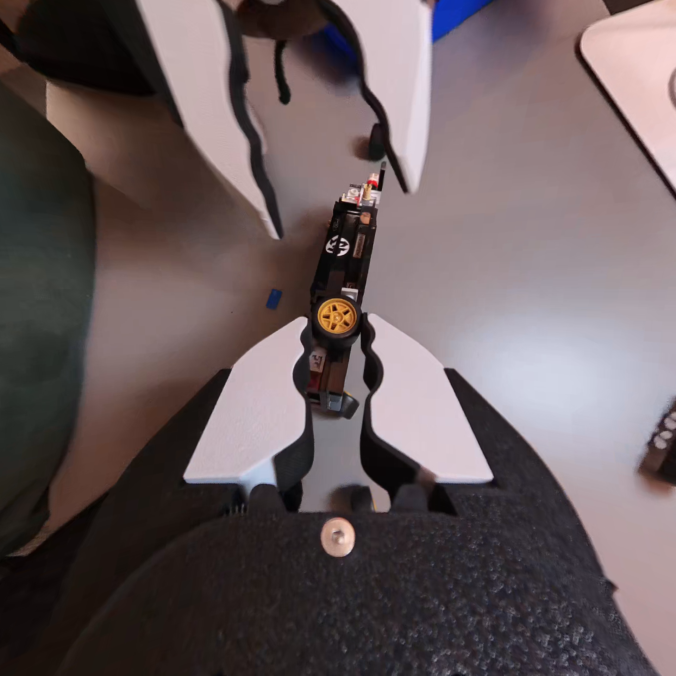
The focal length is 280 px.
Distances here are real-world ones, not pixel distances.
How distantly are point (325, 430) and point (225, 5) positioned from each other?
8.64 inches

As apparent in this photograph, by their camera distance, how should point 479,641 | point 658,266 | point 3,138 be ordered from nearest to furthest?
1. point 479,641
2. point 3,138
3. point 658,266

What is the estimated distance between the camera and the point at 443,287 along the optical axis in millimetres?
231

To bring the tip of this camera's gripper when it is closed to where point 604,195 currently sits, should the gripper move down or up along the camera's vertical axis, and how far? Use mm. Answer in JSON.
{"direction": "up", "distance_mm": 112}

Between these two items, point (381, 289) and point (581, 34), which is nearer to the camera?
point (381, 289)

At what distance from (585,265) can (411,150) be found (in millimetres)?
207

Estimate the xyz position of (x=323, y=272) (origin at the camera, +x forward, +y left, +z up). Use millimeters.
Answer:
(149, 8, 34)

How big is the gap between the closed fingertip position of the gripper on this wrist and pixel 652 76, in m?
0.379

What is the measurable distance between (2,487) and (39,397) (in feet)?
0.183

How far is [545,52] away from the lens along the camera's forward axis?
0.269 m

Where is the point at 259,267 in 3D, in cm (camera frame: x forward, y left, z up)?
(24.1, 6.7, 6.0)

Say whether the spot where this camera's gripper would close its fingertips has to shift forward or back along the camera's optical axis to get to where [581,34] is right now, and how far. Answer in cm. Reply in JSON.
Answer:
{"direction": "forward", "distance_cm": 12.7}

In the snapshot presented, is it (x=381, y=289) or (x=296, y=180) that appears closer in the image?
(x=381, y=289)

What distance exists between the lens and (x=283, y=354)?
0.101 metres

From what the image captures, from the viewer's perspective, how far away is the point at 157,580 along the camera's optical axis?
0.044 meters

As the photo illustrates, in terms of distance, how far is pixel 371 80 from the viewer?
10.0 cm

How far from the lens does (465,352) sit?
0.725 feet

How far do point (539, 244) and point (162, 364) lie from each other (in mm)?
323

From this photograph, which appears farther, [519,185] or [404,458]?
[519,185]

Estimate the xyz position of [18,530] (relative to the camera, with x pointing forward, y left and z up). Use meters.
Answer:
(0.199, 0.224, -0.135)

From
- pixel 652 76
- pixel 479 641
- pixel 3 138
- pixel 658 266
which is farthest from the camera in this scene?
pixel 652 76

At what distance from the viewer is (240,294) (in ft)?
0.778

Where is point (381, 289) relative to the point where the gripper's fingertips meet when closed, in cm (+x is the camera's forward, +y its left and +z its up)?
(8.9, -3.6, 3.1)

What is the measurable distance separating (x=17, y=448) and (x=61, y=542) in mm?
69

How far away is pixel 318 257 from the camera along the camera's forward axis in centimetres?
24.1

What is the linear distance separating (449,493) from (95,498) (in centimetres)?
26.7

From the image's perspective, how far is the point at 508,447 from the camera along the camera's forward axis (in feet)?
0.227
